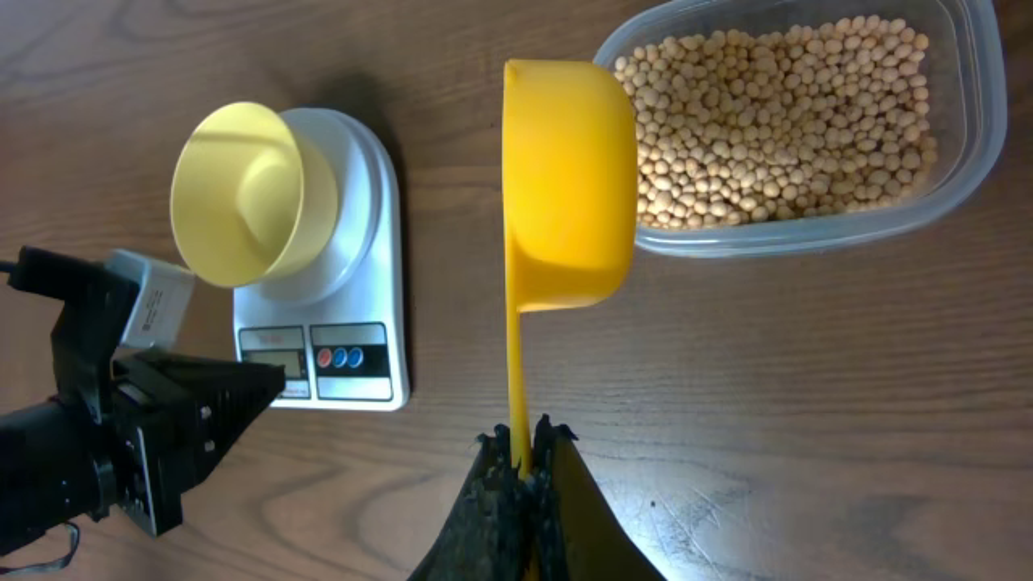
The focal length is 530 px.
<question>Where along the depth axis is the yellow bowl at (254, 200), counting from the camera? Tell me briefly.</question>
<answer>38.1 centimeters from the camera.</answer>
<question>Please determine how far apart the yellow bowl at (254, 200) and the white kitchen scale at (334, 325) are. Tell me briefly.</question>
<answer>Best guess: 11.0 centimeters.</answer>
